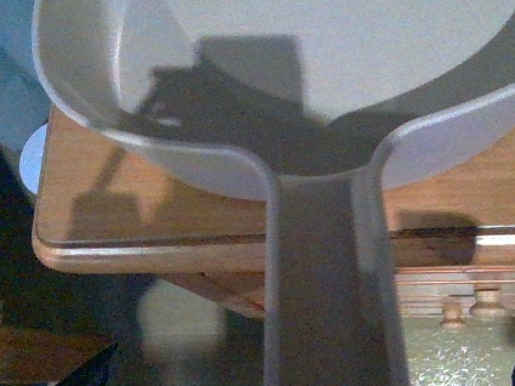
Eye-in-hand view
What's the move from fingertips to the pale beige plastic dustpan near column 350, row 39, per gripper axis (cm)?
2.3 centimeters to the right, then 4.9 centimeters up, then 14.9 centimeters forward
